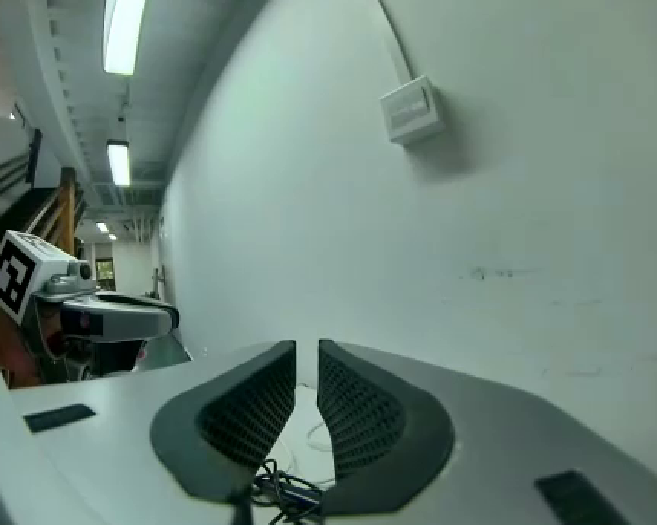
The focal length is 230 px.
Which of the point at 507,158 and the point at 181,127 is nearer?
the point at 507,158

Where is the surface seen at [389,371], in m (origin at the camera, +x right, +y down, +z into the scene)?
(0.023, 0.040, 0.083)

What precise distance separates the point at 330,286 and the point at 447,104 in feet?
1.445

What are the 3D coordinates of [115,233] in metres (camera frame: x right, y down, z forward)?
(-4.130, -0.432, 3.453)

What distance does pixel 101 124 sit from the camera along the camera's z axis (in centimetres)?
145.5

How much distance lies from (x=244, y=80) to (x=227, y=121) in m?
0.229

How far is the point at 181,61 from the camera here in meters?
1.122

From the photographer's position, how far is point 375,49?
0.353 m

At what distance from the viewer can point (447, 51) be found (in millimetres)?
267

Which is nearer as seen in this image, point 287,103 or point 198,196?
point 287,103

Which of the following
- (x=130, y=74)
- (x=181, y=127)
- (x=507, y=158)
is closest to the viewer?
(x=507, y=158)

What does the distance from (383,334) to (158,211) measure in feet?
15.163

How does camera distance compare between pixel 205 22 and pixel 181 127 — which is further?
pixel 181 127

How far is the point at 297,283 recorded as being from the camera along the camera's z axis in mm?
648

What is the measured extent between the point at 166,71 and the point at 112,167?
55.09 inches

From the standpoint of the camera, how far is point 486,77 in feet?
0.804

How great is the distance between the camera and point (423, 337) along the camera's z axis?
39.9 centimetres

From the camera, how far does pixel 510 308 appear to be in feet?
0.959

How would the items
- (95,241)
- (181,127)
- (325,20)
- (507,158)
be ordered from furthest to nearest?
1. (95,241)
2. (181,127)
3. (325,20)
4. (507,158)

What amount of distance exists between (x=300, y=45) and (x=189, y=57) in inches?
54.38

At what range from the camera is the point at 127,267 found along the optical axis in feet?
11.821

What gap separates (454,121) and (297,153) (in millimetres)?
402

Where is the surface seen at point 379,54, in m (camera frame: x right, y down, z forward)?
(0.112, -0.410, 0.352)
